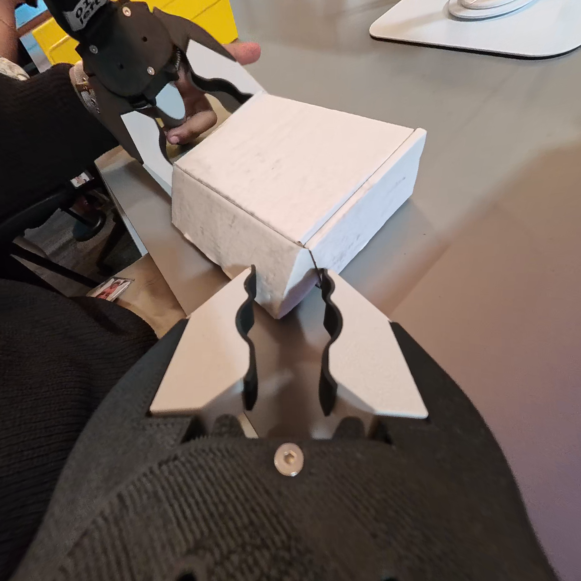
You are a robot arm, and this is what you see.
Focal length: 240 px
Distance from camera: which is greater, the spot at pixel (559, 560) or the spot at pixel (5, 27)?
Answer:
The spot at pixel (5, 27)
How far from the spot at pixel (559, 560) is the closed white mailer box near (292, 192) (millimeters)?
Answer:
206 mm
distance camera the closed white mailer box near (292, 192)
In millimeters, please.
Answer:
149 mm
